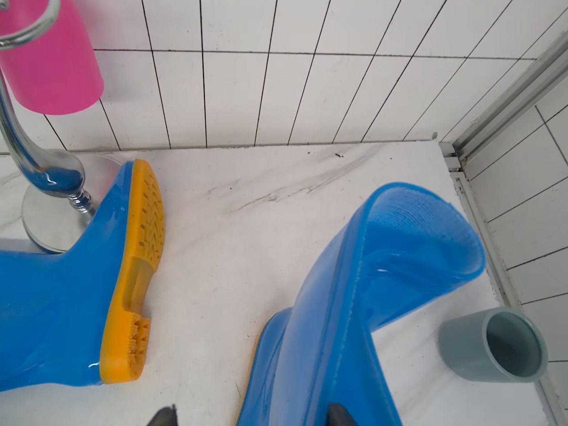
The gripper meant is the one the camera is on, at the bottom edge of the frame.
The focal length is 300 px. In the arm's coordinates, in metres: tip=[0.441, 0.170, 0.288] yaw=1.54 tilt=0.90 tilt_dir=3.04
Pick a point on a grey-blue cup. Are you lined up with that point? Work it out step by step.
Grey-blue cup: pixel (509, 356)
Where the gripper would land if lowered straight down: (233, 408)
Error right in the picture ≈ 0.333 m
Error up in the picture ≈ 0.054 m
Picture right, in the arm's axes = (cos(yaw), sin(yaw)) = (cos(1.54), sin(1.54)) = (0.031, 1.000)
Picture up, in the arm's axes = (-sin(yaw), cos(yaw)) = (-1.000, 0.031)
Move = error right · picture right + error up · picture up = 0.333 · (0.031, 1.000) + 0.054 · (-1.000, 0.031) = (-0.044, 0.335) m
Goal = tip + move = (0.441, 0.170) + (-0.044, 0.335) = (0.397, 0.505) m
Distance to move = √((-0.044)² + 0.335²) = 0.338 m
Lined up (within 0.02 m)? 0.338 ≥ 0.02, so no
